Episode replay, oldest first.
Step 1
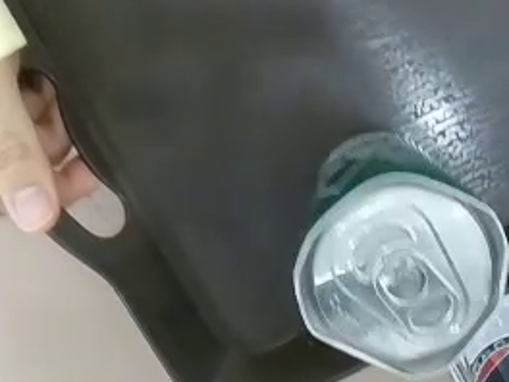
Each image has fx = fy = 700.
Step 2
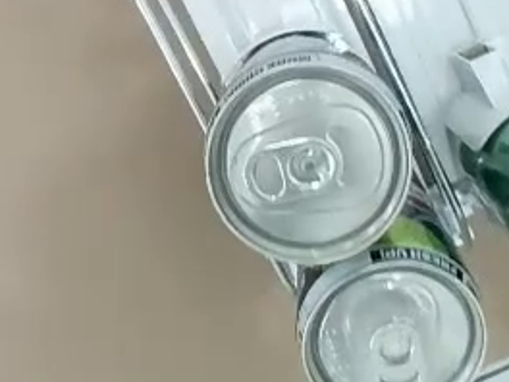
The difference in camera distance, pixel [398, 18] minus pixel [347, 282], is 11 centimeters.
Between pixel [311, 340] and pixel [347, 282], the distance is 2 centimeters.
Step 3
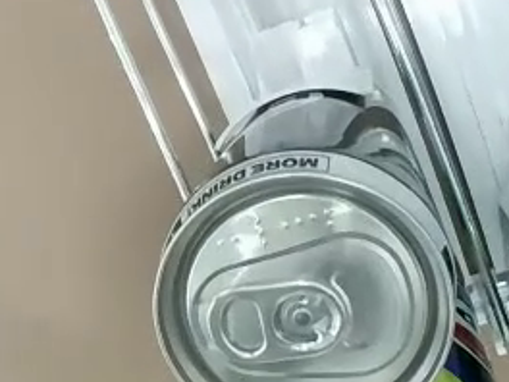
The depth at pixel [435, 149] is 25 centimeters.
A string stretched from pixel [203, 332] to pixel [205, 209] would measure 2 centimeters.
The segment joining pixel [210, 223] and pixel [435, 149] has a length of 15 centimeters.
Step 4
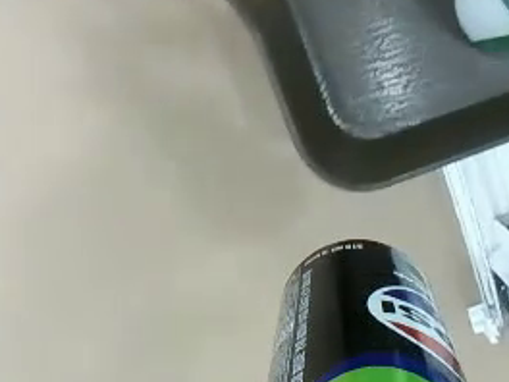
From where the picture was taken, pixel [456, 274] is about 51 centimeters away.
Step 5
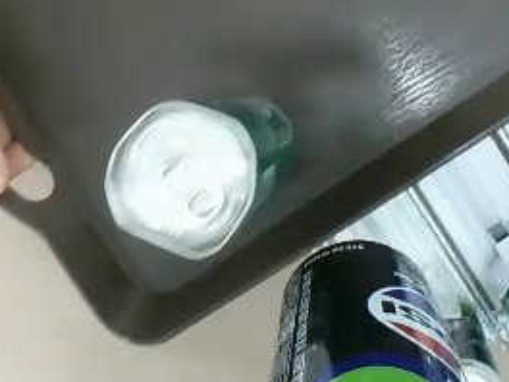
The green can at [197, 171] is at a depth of 23 centimeters.
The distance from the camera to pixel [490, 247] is 50 centimeters.
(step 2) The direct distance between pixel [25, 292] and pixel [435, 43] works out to 24 centimeters.
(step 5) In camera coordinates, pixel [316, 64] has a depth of 38 centimeters.
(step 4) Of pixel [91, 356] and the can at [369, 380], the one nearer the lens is the can at [369, 380].
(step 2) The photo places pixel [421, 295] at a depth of 19 centimeters.
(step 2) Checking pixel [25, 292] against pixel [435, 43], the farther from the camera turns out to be pixel [25, 292].
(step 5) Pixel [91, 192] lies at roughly 41 centimeters from the camera.
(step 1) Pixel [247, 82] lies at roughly 32 centimeters from the camera.
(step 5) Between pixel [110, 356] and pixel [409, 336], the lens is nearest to pixel [409, 336].
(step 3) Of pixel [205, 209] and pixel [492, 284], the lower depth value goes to pixel [205, 209].
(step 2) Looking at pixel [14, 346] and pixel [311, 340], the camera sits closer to pixel [311, 340].
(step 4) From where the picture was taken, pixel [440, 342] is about 15 centimeters away.
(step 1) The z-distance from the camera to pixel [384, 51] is 31 centimeters.
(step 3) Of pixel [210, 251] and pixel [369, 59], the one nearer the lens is pixel [210, 251].
